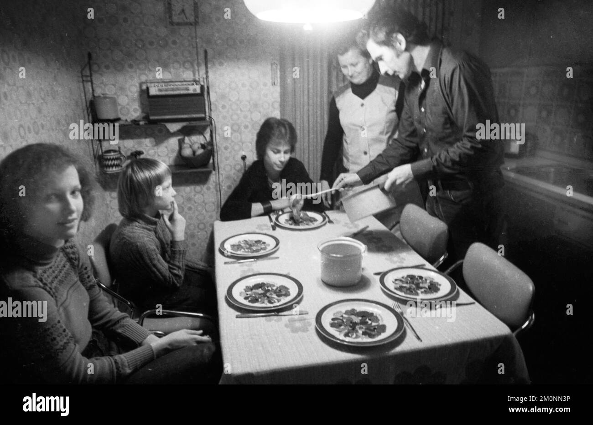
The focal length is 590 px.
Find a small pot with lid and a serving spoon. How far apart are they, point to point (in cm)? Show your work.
Small pot with lid: pixel (341, 261), depth ≈ 190.7 cm
Serving spoon: pixel (314, 194), depth ≈ 245.2 cm
Difference in the image plane ≈ 24.4 cm
Depth difference = 245.2 − 190.7 = 54.5 cm
Distance = √(difference in the image plane² + depth difference²) = √(24.4² + 54.5²) = 59.7 cm
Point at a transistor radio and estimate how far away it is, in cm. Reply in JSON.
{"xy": [175, 100], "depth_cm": 310.7}
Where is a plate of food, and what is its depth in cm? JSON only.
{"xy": [359, 322], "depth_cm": 175.0}
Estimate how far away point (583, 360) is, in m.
2.57
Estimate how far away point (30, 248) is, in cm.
155.0
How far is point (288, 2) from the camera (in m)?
1.78
